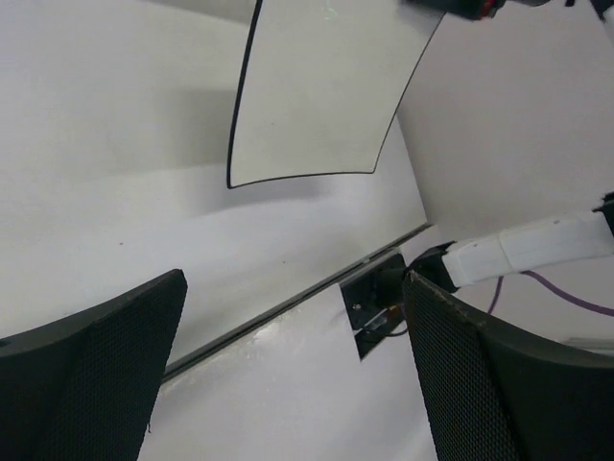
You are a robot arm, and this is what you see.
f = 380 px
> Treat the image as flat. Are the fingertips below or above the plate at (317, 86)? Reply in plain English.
The fingertips appear below the plate at (317, 86) in the image.
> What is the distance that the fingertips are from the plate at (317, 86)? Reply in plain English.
Straight-line range from the fingertips to the plate at (317, 86): 26 centimeters.
